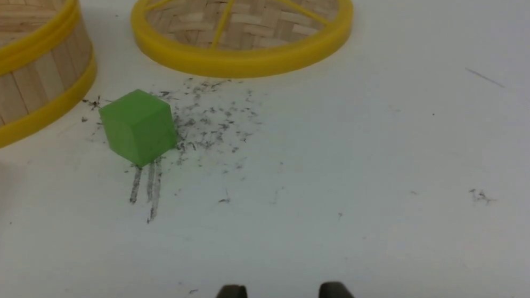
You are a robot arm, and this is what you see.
Query: With the least rotation, the arm should get the steamer basket @ <4, 62> off the edge of the image. Should the camera yaw left or right?
Result: Right
Query: After flipping this image so left swaps with right, is the green cube @ <137, 120> on the right or left?
Result: Right
